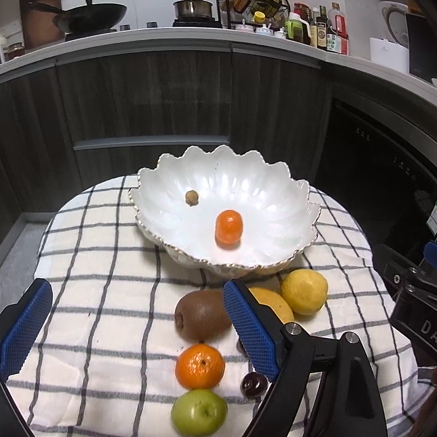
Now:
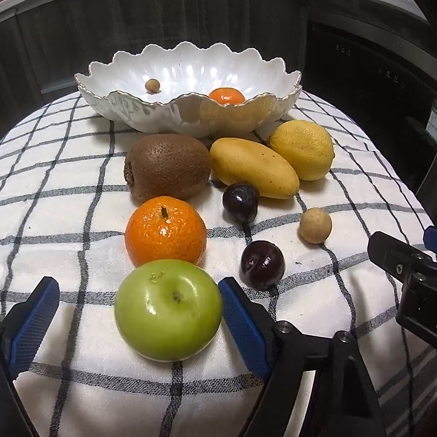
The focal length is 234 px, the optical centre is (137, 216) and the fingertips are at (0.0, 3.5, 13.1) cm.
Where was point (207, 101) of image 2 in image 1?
[241, 267]
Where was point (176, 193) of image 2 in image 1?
[209, 337]
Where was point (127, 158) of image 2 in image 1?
[178, 306]
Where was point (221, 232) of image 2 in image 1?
[233, 358]
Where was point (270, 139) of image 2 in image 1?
[282, 283]
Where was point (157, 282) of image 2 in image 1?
[198, 406]
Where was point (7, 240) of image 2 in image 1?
[80, 349]
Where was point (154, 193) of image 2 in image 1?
[195, 337]
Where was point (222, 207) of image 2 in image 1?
[237, 339]
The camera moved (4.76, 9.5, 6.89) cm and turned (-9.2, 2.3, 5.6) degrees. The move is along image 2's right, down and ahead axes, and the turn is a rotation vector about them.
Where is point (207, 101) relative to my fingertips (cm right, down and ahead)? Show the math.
Match in image 1: (241, 267)
Lens distortion: too large to triangulate
Estimated depth ≈ 15.7 cm
Right of the camera ≈ 5.3 cm
Down from the camera ≈ -8.8 cm
From the fingertips = (right, down, depth) - fingertips = (5.3, -8.8, 15.7) - (0.0, 3.5, 13.1) = (5.3, -12.3, 2.6) cm
If I closed now, would that point be between the fingertips? no
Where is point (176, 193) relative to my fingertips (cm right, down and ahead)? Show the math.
Match in image 1: (209, 337)
Lens distortion: too large to triangulate
Estimated depth ≈ 15.5 cm
Right of the camera = (x - centre x) * depth / focal length = (176 - 137) * 15.5 / 234 = 2.6 cm
Down from the camera = (y - centre y) * depth / focal length = (193 - 216) * 15.5 / 234 = -1.5 cm
From the fingertips = (right, down, depth) - fingertips = (2.6, -1.5, 15.5) - (0.0, 3.5, 13.1) = (2.6, -5.0, 2.4) cm
If I closed now, would that point be between the fingertips? no
